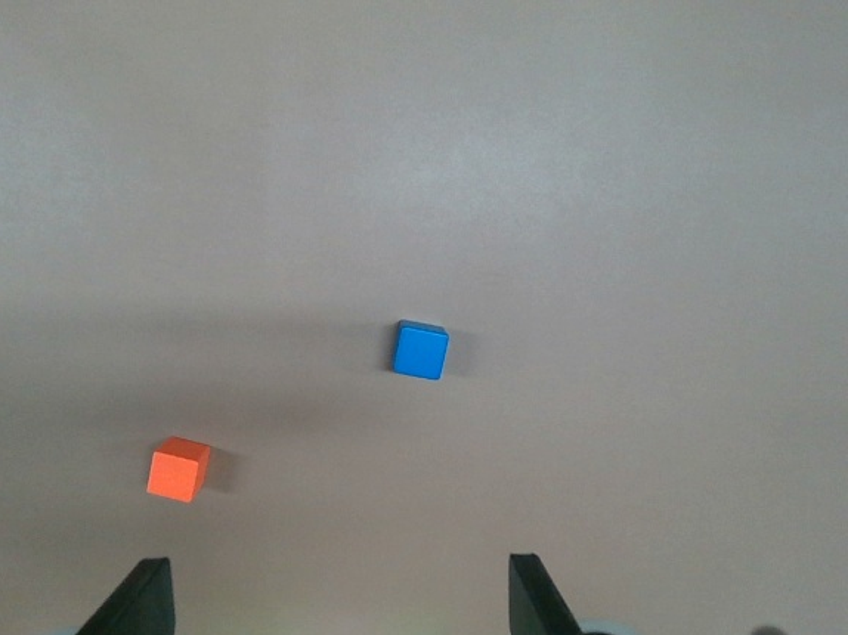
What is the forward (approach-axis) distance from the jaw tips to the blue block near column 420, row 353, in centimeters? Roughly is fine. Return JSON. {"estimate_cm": 43}
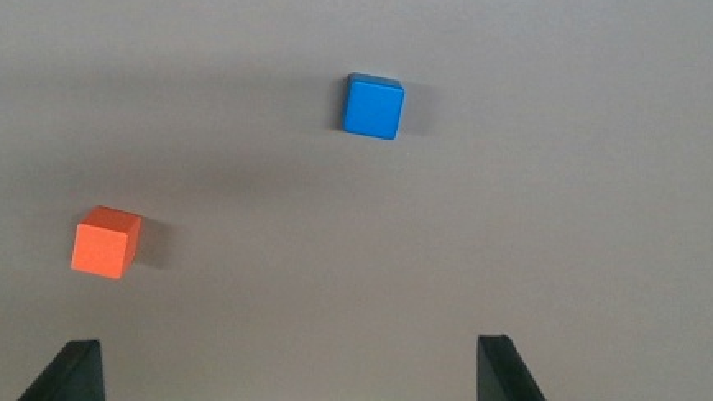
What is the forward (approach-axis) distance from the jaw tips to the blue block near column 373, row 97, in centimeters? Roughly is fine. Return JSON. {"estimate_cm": 43}
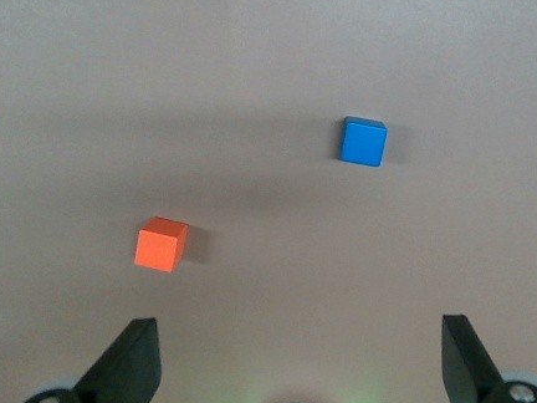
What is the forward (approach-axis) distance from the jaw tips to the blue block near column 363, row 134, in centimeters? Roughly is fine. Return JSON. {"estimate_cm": 43}
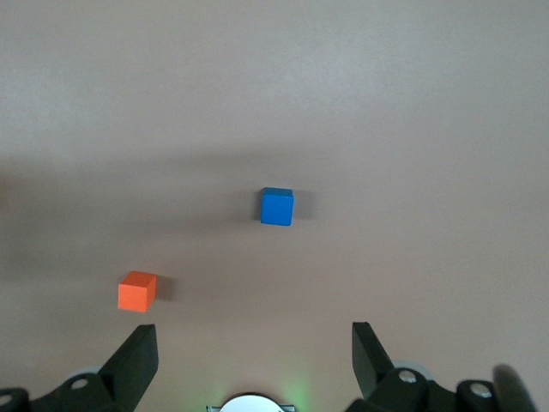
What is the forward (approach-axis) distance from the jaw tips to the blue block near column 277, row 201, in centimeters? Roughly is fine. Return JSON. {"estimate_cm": 37}
